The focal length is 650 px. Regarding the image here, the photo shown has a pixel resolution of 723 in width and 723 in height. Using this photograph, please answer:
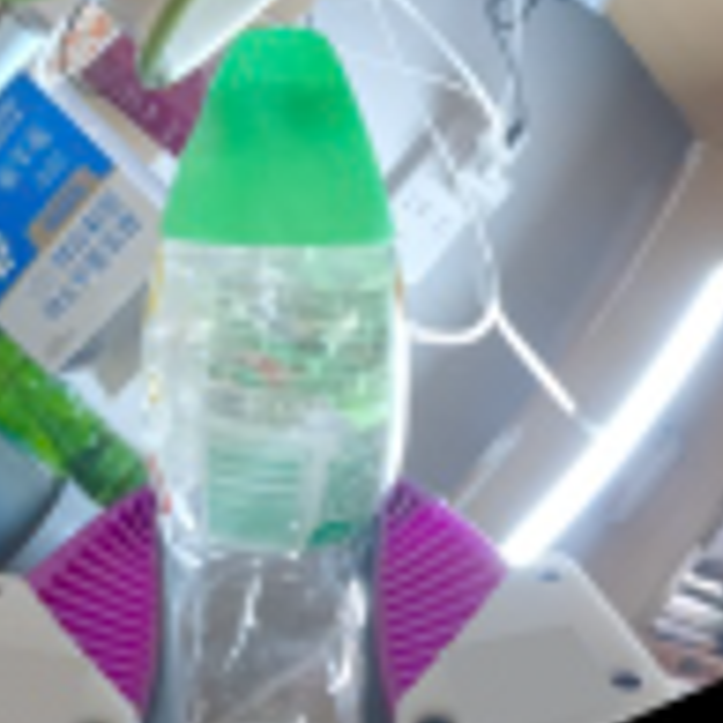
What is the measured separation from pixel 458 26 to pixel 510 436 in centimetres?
41.1

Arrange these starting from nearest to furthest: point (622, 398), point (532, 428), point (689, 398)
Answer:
point (689, 398)
point (622, 398)
point (532, 428)

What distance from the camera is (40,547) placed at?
0.295 meters

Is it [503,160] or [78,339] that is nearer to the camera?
[78,339]

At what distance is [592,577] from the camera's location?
38.0cm

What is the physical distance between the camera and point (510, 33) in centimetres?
47.9

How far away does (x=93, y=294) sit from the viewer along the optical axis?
1.068 feet

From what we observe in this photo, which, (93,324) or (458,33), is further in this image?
(458,33)

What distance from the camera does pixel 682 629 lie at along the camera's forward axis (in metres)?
0.407

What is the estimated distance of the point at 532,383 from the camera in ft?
2.337

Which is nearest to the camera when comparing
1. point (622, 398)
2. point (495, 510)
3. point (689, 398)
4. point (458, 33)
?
point (689, 398)

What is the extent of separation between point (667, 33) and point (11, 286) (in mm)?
590

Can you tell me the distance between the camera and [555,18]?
2.140 ft

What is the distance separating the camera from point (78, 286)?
32.3 centimetres

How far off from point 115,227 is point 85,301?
0.046 m

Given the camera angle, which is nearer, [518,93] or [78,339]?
[78,339]

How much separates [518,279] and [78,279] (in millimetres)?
486

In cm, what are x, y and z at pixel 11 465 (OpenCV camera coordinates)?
(-17.7, 6.2, 30.3)

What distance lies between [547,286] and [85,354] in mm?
509

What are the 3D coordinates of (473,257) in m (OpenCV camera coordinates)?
(0.117, -0.104, 0.665)

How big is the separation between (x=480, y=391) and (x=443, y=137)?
268mm

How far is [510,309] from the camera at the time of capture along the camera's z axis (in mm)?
688

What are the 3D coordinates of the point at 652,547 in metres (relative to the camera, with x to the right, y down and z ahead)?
(0.178, 0.121, 0.358)
